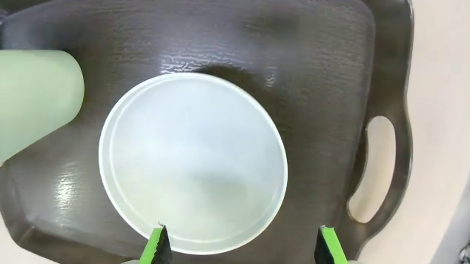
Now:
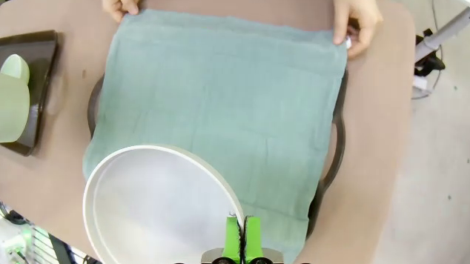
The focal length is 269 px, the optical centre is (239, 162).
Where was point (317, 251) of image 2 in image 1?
out of view
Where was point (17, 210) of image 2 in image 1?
out of view
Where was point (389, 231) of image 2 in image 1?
hidden
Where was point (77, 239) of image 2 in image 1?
out of view
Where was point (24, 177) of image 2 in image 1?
out of view
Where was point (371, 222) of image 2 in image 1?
[422, 250]
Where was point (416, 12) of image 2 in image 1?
out of view
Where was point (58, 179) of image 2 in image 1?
out of view
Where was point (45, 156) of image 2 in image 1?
out of view
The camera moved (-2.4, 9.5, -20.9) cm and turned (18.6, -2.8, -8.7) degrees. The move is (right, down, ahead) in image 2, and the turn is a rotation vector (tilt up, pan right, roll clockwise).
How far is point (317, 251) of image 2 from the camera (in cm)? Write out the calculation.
Match in image 1: out of view, so can't triangulate
Depth by eye ~ 39.8 cm
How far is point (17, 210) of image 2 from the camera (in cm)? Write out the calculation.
Match in image 1: out of view, so can't triangulate
Depth by eye ~ 50.9 cm
